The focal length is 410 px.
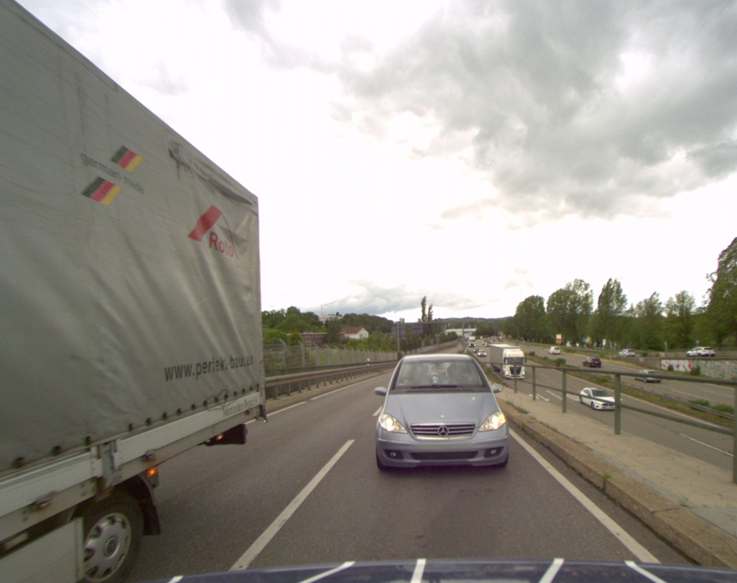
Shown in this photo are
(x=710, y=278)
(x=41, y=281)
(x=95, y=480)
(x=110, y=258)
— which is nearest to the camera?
(x=41, y=281)

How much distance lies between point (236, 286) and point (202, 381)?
115cm

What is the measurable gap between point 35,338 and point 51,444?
543 millimetres

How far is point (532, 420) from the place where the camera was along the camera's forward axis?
818 cm

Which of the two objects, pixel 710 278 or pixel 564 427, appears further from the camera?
pixel 710 278

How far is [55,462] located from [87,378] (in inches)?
18.0

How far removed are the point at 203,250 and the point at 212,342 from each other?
0.81 meters

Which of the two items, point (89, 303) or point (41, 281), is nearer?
point (41, 281)

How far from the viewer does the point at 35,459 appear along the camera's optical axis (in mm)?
2099

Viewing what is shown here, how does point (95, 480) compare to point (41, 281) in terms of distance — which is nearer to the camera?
point (41, 281)

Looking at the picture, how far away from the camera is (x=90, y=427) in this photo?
2433 millimetres

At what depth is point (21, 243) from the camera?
7.21 ft

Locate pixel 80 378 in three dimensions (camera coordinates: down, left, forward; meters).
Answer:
(0.50, 1.56, 2.42)

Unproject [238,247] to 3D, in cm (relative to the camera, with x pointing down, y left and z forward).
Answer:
(-41, 128, 453)

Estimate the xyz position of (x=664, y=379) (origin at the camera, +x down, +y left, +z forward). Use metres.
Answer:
(9.60, -33.02, 40.32)

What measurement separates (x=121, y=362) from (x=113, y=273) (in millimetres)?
544

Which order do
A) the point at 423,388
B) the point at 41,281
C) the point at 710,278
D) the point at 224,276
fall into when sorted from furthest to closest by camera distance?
the point at 710,278 → the point at 423,388 → the point at 224,276 → the point at 41,281

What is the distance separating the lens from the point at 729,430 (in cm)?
2145

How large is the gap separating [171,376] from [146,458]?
0.60m

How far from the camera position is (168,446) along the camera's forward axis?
312 centimetres

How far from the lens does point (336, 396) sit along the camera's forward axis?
17.1 meters

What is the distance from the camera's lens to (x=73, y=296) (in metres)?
2.43

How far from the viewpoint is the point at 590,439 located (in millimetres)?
6075
